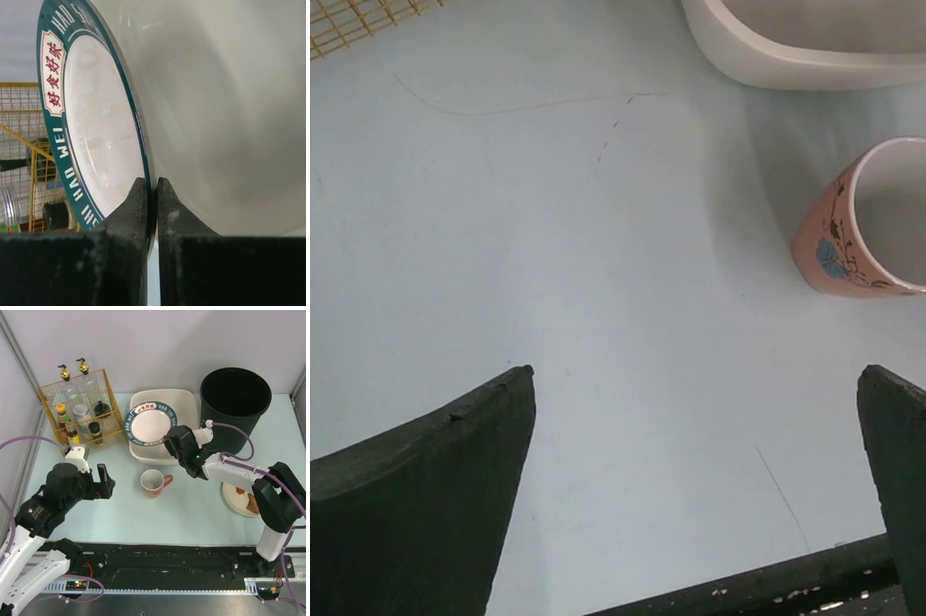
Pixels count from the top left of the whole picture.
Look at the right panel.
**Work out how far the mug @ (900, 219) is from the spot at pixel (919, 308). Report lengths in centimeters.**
The actual distance between the mug @ (900, 219) and the spot at pixel (919, 308) is close to 7.9 centimeters.

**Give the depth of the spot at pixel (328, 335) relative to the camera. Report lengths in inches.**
The spot at pixel (328, 335) appears at a camera distance of 12.9 inches.

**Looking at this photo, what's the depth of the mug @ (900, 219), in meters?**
Along the camera's viewing axis, the mug @ (900, 219) is 0.320 meters out.

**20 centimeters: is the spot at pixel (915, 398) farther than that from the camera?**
no

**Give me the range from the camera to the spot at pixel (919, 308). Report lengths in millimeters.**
In this image, the depth of the spot at pixel (919, 308) is roughly 363 millimeters.

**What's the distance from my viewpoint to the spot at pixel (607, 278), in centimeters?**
The range from the camera to the spot at pixel (607, 278) is 34.5 centimeters.

